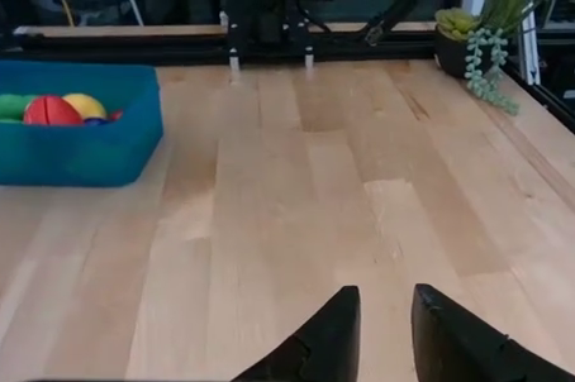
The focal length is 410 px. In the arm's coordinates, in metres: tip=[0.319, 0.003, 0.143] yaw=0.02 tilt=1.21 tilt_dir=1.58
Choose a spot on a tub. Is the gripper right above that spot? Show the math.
Tub: pixel (50, 124)
Where the gripper would land: below the picture
Gap right in the picture ~ -0.252 m
Gap up in the picture ~ 0.234 m
Picture right, in the arm's axes = (cos(yaw), sin(yaw)) = (cos(0.02), sin(0.02)) = (1.000, 0.020)
Picture up, in the arm's axes = (-sin(yaw), cos(yaw)) = (-0.020, 1.000)
Move = gap right * picture right + gap up * picture up = -0.252 * (1.000, 0.020) + 0.234 * (-0.020, 1.000) = (-0.257, 0.229) m
New position = tip + move = (0.319, 0.003) + (-0.257, 0.229) = (0.062, 0.232) m
Length of the move = sqrt((-0.257)**2 + 0.229**2) = 0.344 m
Lined up (within 0.02 m)? 0.344 >= 0.02, so no
